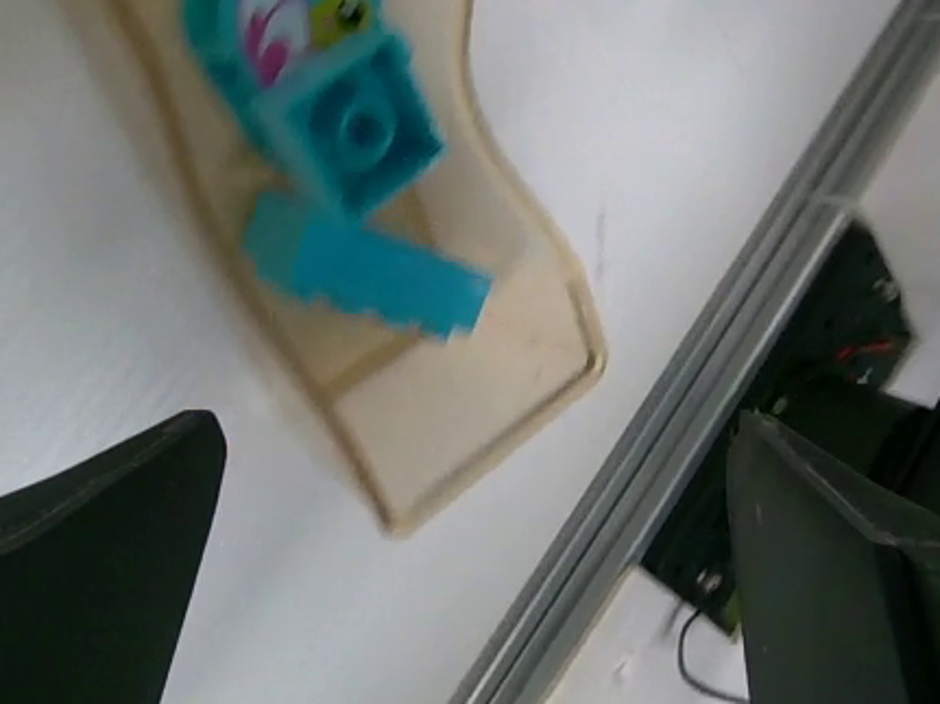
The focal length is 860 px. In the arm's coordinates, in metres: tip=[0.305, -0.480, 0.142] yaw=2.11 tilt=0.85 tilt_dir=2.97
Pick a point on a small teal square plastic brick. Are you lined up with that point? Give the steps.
Small teal square plastic brick: pixel (315, 256)
Where the gripper would land if lowered vertically: (217, 306)
Error right in the picture ≈ 0.014 m
Error up in the picture ≈ 0.018 m
Picture right, in the arm's axes = (cos(yaw), sin(yaw)) = (cos(2.11), sin(2.11)) = (-0.513, 0.858)
Picture up, in the arm's axes = (-sin(yaw), cos(yaw)) = (-0.858, -0.513)
Move = error right * picture right + error up * picture up = 0.014 * (-0.513, 0.858) + 0.018 * (-0.858, -0.513) = (-0.023, 0.003) m
New position = tip + move = (0.305, -0.480) + (-0.023, 0.003) = (0.282, -0.477) m
Length of the move = sqrt((-0.023)^2 + 0.003^2) = 0.023 m
Lined up (within 0.02 m)? 0.023 >= 0.02, so no
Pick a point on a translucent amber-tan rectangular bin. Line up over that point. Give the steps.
Translucent amber-tan rectangular bin: pixel (422, 417)
Where the gripper would land if lowered vertically: (217, 306)
Error right in the picture ≈ 0.068 m
Error up in the picture ≈ -0.049 m
Picture right, in the arm's axes = (cos(yaw), sin(yaw)) = (cos(2.11), sin(2.11)) = (-0.513, 0.858)
Picture up, in the arm's axes = (-sin(yaw), cos(yaw)) = (-0.858, -0.513)
Move = error right * picture right + error up * picture up = 0.068 * (-0.513, 0.858) + (-0.049) * (-0.858, -0.513) = (0.007, 0.083) m
New position = tip + move = (0.305, -0.480) + (0.007, 0.083) = (0.312, -0.397) m
Length of the move = sqrt(0.007^2 + 0.083^2) = 0.083 m
Lined up to begin with (within 0.02 m)? 0.083 >= 0.02, so no
